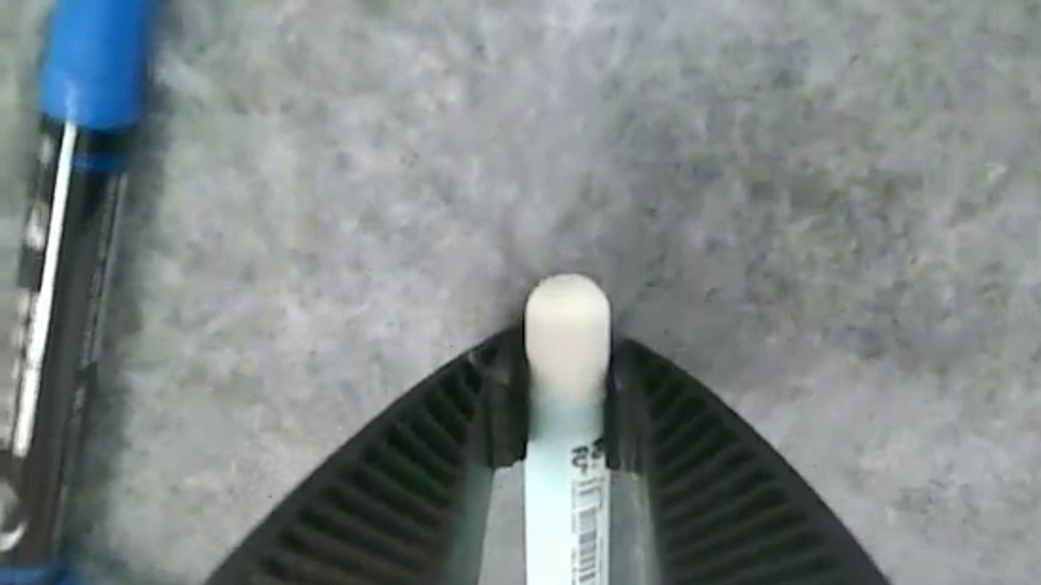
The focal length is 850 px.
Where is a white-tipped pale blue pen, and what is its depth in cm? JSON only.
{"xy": [568, 316], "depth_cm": 11.8}
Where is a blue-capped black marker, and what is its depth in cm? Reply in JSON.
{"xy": [99, 51], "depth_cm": 10.1}
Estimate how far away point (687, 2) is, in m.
0.11
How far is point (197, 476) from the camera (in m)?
0.13
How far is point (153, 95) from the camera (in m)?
0.11
